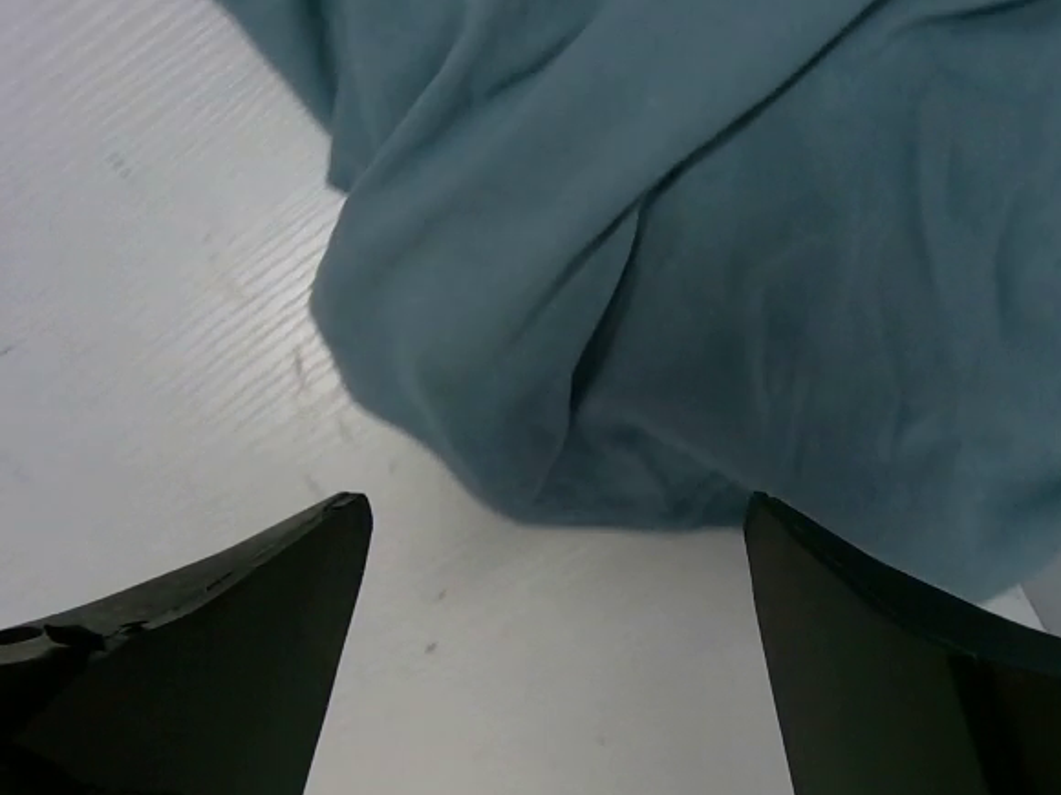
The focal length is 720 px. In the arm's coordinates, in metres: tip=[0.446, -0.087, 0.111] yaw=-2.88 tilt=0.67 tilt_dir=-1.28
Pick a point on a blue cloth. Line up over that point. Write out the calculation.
Blue cloth: at (685, 249)
Going straight down, the gripper lands at: (572, 432)
Gap right in the picture: about 0.035 m
Gap up in the picture: about 0.057 m
Picture right, in the arm's axes = (cos(yaw), sin(yaw)) = (cos(-2.88), sin(-2.88)) = (-0.966, -0.259)
Picture up, in the arm's axes = (-sin(yaw), cos(yaw)) = (0.259, -0.966)
Move = gap right * picture right + gap up * picture up = 0.035 * (-0.966, -0.259) + 0.057 * (0.259, -0.966) = (-0.019, -0.064) m
Target = tip + move = (0.446, -0.087) + (-0.019, -0.064) = (0.427, -0.151) m
Length of the move = sqrt((-0.019)^2 + (-0.064)^2) = 0.067 m
Lined up already (within 0.02 m)? 0.067 >= 0.02, so no
